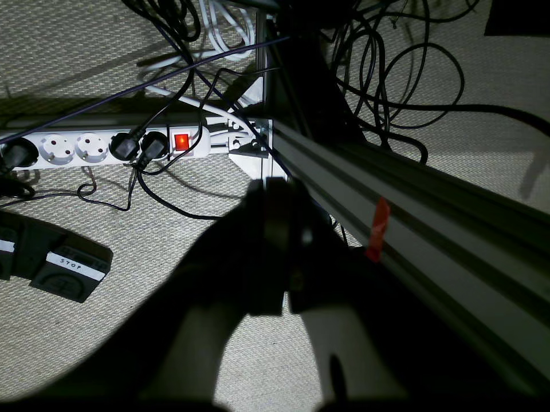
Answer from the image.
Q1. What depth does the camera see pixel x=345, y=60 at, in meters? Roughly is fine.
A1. 0.57 m.

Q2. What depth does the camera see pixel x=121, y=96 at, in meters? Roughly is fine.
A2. 0.49 m.

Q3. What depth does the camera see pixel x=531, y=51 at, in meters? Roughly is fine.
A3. 0.64 m.

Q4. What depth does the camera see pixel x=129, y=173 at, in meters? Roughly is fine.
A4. 0.55 m.

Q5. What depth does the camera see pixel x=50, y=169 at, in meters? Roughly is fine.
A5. 0.51 m.

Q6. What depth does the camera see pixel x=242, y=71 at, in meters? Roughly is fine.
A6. 0.50 m.

